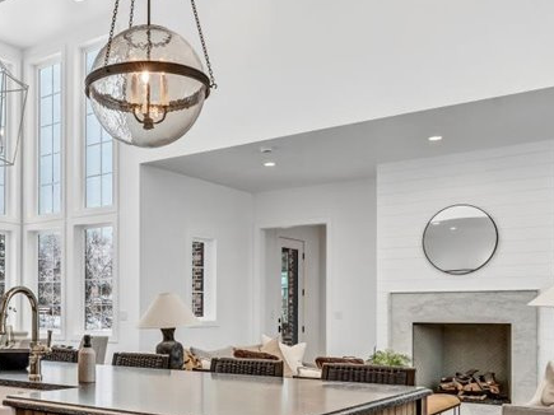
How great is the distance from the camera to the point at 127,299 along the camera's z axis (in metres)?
8.03

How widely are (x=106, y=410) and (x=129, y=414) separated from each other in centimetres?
9

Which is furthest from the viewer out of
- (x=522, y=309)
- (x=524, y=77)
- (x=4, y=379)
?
(x=522, y=309)

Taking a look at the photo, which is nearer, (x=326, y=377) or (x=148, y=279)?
(x=326, y=377)

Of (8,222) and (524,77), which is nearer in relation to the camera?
(524,77)

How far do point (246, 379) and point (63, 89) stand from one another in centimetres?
732

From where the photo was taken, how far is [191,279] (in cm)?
884

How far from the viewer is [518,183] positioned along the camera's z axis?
7.56 m

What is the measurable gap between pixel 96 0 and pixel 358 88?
3540mm

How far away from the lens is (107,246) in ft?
27.8

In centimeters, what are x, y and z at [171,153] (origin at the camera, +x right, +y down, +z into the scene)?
(-121, -59, 780)

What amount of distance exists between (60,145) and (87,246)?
1.47 metres

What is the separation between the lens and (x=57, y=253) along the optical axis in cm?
892

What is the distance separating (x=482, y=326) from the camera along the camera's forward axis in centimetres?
828

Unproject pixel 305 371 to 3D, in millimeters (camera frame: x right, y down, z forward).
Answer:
(263, 1652, 6917)

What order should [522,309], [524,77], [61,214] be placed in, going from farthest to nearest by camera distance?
[61,214] → [522,309] → [524,77]

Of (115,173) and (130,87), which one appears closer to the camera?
(130,87)

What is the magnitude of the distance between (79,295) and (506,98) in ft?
17.5

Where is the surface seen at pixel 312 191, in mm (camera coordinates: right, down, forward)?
(413, -165, 9659)

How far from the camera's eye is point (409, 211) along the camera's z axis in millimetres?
8093

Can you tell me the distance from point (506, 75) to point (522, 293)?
235cm

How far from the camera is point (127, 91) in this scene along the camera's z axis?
2.87m

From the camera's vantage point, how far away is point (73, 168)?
29.0 ft
